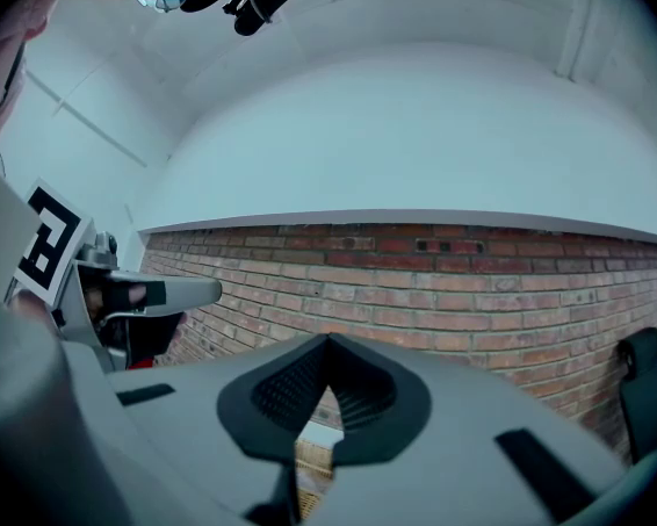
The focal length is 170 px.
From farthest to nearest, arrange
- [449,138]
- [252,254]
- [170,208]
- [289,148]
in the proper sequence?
[170,208], [252,254], [289,148], [449,138]

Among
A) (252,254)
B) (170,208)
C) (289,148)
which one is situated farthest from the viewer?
(170,208)

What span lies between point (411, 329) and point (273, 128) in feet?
3.456

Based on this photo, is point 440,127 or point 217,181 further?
point 217,181

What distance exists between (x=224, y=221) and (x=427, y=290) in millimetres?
827

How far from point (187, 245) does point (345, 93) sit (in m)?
1.274

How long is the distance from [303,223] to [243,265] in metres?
0.351

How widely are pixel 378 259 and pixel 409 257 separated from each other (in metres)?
0.096

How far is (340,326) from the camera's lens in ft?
1.768

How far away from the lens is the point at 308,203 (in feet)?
1.716

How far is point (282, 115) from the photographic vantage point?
0.736 metres

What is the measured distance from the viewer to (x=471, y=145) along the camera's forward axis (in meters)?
0.385

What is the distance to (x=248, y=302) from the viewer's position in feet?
2.223

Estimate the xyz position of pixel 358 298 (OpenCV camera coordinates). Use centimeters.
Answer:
(9.2, 11.4, 54.5)

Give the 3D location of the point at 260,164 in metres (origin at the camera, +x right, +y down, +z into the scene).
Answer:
(-0.298, -0.426, 0.665)

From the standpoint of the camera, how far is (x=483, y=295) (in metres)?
0.420

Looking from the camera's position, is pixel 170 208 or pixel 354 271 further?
pixel 170 208

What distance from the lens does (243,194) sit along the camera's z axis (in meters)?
0.651

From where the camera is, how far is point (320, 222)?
585mm

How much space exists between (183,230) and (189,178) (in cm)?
36.9

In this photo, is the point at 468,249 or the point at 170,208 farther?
the point at 170,208

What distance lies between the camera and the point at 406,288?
0.506 metres

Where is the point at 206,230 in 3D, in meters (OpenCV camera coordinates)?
(-0.737, -0.183, 0.917)
